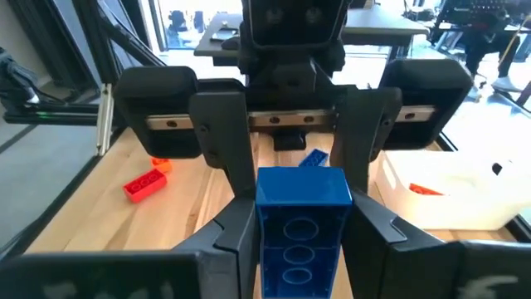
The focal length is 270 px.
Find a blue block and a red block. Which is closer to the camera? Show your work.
Blue block: at (303, 194), depth ≈ 8.9 cm
Red block: at (152, 181), depth ≈ 46.1 cm
Depths: 8.9 < 46.1
Closer to the camera: blue block
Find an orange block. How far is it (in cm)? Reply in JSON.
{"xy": [164, 166], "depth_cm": 49.6}
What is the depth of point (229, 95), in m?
0.130
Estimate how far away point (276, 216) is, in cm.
8.9
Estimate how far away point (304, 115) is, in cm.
14.2
